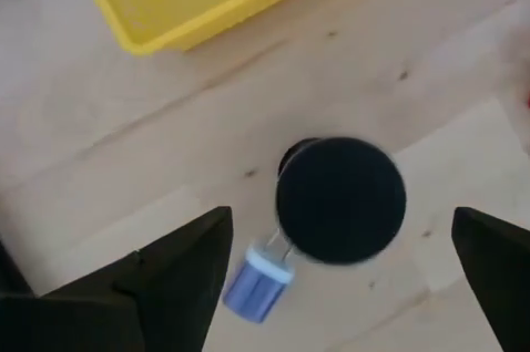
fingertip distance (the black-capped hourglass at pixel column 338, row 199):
0.9 centimeters.
